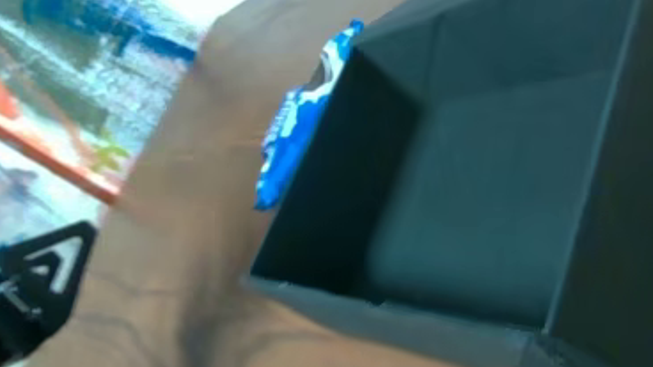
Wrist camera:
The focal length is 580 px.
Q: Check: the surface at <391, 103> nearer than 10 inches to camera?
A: no
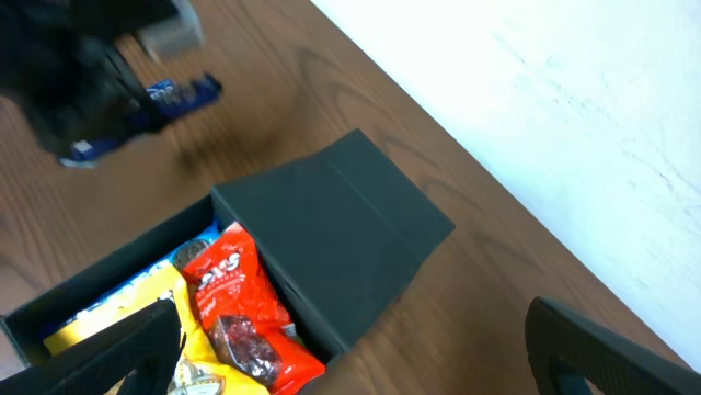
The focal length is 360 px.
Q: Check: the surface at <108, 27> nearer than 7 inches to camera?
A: no
